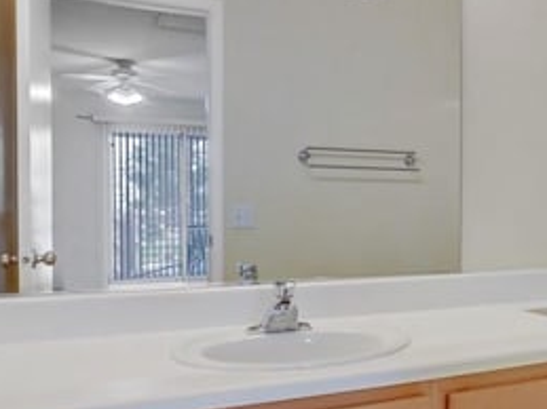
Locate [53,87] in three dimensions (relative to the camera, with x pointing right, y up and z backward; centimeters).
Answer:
(-48, 27, -160)

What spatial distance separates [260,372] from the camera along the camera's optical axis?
115 centimetres

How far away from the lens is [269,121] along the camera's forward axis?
1.70m

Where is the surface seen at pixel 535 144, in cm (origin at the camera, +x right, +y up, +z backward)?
(84, 20, -188)

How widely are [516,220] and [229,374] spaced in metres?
1.12

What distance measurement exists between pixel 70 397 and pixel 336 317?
0.76 m

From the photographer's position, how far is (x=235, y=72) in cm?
168

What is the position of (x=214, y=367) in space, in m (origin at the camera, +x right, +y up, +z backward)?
(-0.10, -0.30, -1.21)

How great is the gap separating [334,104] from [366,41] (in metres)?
0.21

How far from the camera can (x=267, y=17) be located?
5.58 feet

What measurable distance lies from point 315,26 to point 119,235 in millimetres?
741

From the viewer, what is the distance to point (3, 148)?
157 centimetres

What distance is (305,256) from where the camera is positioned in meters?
1.72

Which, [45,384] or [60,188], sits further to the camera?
[60,188]

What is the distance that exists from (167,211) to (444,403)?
811 millimetres

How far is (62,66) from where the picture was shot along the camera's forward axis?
63.2 inches

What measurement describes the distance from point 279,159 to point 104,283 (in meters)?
0.51

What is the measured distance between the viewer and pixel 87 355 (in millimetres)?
1397

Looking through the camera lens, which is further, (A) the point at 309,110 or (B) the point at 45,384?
(A) the point at 309,110

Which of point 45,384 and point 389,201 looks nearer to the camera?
point 45,384

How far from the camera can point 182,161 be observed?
64.3 inches
